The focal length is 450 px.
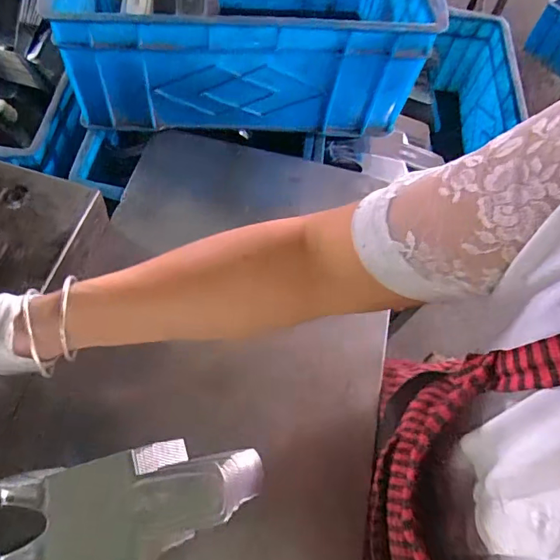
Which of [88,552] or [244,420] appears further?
[244,420]

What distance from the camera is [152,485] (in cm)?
35.1

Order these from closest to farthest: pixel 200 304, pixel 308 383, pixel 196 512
pixel 200 304
pixel 196 512
pixel 308 383

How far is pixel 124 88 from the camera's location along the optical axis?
523mm

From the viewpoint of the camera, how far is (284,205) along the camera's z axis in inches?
22.88

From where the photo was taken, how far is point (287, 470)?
1.482 feet

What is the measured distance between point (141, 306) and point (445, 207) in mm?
202

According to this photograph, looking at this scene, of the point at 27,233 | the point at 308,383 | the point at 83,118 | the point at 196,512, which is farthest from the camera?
the point at 83,118

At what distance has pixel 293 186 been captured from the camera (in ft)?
1.922

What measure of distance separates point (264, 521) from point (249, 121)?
46.8 cm

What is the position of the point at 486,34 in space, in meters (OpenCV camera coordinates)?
(0.363, -0.443, 0.807)

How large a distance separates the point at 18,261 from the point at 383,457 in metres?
0.382

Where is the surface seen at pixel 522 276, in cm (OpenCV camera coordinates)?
(12.0, -0.4, 24.0)

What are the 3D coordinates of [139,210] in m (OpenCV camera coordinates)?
(-0.178, -0.088, 0.534)

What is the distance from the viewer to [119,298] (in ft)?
0.977

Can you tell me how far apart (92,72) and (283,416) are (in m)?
0.453

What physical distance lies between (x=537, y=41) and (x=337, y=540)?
63.82 inches

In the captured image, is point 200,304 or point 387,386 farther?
point 387,386

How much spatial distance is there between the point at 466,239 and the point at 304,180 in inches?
14.48

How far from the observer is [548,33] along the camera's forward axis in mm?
1431

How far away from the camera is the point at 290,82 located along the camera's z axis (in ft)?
1.777

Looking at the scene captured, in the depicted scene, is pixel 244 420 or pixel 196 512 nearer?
pixel 196 512

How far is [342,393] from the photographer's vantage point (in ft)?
1.584
